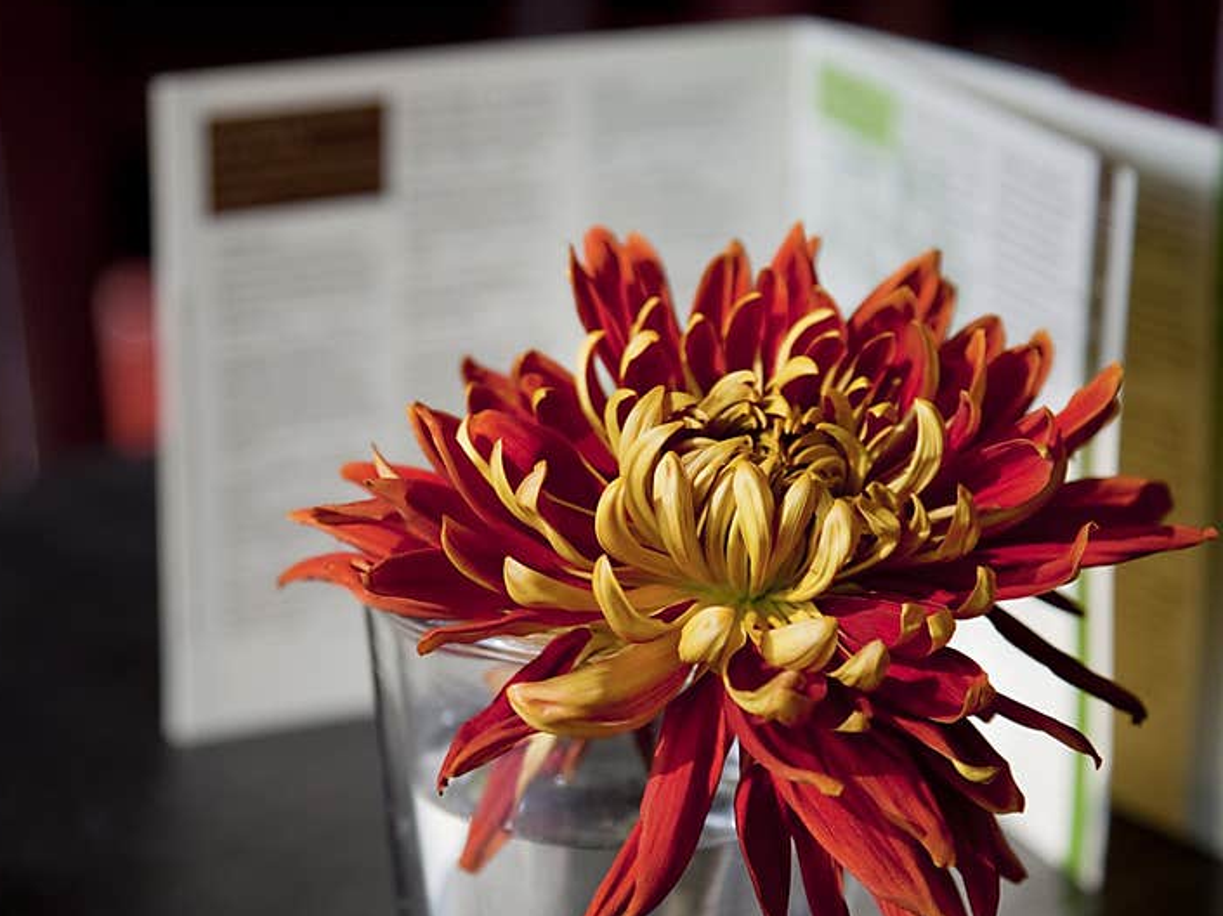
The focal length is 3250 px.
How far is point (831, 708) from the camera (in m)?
0.482
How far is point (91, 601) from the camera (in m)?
0.785
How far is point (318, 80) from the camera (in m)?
0.683
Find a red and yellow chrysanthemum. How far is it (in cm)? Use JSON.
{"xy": [764, 568], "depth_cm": 48.8}
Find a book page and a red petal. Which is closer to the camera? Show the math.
Book page: at (996, 262), depth ≈ 64.0 cm
Red petal: at (679, 793), depth ≈ 48.3 cm
Comparison: 48.3 < 64.0
Closer: red petal
